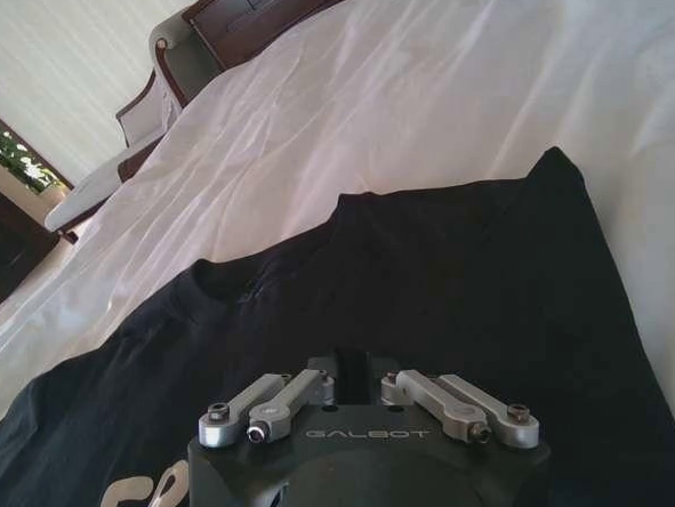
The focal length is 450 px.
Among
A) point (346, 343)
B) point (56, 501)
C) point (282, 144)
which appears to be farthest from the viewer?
point (282, 144)

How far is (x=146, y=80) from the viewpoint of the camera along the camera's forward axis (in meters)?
3.421

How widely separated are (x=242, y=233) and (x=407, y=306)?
0.775ft

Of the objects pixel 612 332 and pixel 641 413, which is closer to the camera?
pixel 641 413

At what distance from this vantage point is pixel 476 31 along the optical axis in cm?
48.3

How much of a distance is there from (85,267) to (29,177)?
4970 millimetres

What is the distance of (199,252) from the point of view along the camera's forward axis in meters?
0.469

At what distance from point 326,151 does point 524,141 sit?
0.717 feet

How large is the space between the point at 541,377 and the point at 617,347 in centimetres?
3.2

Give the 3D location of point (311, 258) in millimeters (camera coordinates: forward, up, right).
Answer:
(339, -4, -20)

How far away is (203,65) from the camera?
2.967 meters

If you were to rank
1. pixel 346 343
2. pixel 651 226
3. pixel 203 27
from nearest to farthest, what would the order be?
pixel 651 226
pixel 346 343
pixel 203 27

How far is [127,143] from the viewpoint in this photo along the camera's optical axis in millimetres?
3686

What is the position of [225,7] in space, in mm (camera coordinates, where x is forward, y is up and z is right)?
(2640, 1452, -661)

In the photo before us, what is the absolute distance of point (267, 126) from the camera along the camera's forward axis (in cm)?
67.1

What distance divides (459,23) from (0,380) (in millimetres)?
701

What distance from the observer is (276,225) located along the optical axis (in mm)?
426

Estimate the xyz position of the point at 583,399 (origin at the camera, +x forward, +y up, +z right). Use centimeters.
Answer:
(16.9, -5.6, 9.4)

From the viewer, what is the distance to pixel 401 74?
523 mm

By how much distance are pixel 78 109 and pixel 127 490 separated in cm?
409.9

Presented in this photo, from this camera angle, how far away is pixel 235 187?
0.544 m

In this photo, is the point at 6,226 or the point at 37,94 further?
the point at 6,226

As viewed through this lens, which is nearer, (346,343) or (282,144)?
(346,343)
